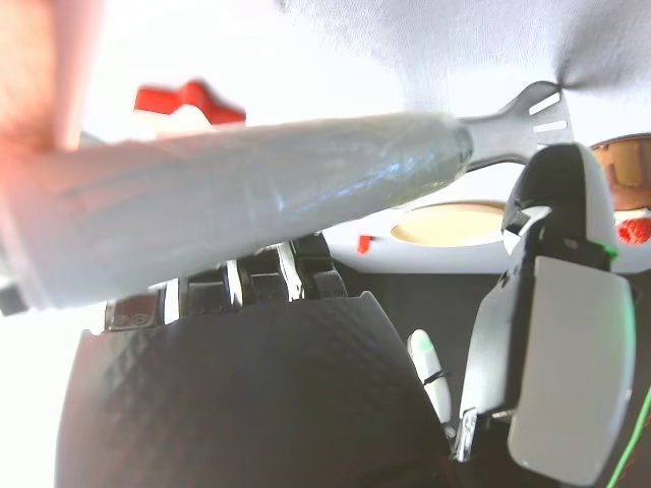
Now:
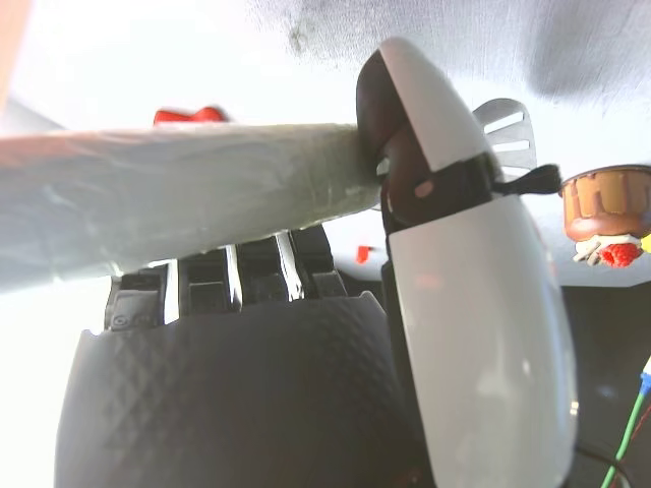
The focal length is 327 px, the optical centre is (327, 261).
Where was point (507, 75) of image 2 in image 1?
[513, 30]
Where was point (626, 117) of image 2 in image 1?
[643, 77]
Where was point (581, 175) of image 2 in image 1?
[593, 147]
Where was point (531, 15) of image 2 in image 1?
out of view
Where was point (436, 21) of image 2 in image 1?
out of view
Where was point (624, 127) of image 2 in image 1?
[640, 89]
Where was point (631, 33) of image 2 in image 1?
out of view
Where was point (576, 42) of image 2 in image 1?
out of view
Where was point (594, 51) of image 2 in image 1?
out of view
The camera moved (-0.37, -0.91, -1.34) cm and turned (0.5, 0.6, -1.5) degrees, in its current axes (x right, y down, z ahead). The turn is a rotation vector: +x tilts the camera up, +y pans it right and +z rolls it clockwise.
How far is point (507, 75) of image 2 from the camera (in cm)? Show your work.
Same point in image 1: (513, 30)
Lens distortion: too large to triangulate
Estimated depth ≈ 15.6 cm
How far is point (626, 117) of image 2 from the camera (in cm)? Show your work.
Same point in image 1: (643, 77)
Lens distortion: too large to triangulate
Estimated depth ≈ 17.6 cm
